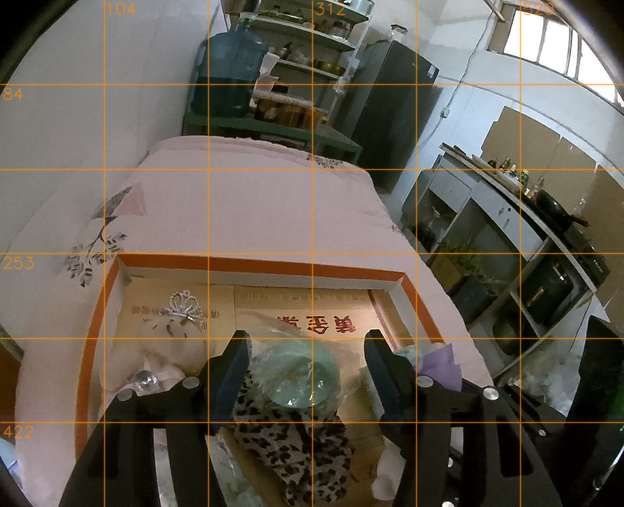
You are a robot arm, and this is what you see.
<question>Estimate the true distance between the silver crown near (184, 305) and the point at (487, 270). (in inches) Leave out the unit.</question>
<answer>61.6</answer>
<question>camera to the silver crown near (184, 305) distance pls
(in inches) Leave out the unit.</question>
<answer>5.8</answer>
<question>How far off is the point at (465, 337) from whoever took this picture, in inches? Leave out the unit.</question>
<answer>10.9</answer>
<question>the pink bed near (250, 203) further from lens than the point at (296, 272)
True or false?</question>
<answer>True.</answer>
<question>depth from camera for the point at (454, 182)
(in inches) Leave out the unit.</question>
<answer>45.1</answer>
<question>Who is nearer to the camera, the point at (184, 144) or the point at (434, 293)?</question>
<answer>point at (434, 293)</answer>
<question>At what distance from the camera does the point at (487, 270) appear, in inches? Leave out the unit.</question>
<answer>46.2</answer>
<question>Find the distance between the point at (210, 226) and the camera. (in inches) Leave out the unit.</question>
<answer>10.5</answer>
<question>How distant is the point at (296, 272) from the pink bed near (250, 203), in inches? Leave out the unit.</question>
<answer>6.5</answer>
